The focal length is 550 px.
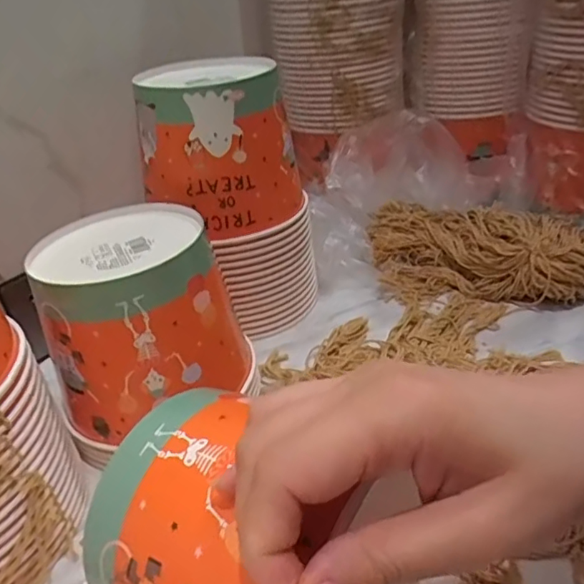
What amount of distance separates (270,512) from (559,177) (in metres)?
0.603

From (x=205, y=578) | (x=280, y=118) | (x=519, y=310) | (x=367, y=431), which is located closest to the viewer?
(x=367, y=431)

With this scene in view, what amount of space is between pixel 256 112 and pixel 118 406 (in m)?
0.265

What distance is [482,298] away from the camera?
566mm

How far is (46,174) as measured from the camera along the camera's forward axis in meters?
0.527

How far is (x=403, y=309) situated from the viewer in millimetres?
572

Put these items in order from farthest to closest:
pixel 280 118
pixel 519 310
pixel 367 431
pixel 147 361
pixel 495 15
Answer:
pixel 495 15 > pixel 519 310 > pixel 280 118 > pixel 147 361 > pixel 367 431

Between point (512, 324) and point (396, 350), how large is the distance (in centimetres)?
15.7

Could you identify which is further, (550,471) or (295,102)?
(295,102)

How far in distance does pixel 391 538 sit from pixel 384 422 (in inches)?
1.47

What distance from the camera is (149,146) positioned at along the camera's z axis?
0.483 metres

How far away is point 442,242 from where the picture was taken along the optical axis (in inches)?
24.15

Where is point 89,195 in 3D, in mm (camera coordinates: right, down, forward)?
(-209, -100, 565)

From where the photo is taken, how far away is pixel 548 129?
621mm

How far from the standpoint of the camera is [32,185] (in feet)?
1.690

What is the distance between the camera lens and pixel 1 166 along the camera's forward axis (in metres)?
0.491

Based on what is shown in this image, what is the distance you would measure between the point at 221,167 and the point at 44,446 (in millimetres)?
259

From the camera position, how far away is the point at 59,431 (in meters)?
0.380

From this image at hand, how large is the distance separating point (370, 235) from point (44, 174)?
0.351m

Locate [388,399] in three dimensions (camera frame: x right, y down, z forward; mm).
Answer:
(29, 33, 166)

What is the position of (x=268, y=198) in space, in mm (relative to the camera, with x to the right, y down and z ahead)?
(-21, -85, 501)

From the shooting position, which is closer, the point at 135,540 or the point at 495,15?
the point at 135,540
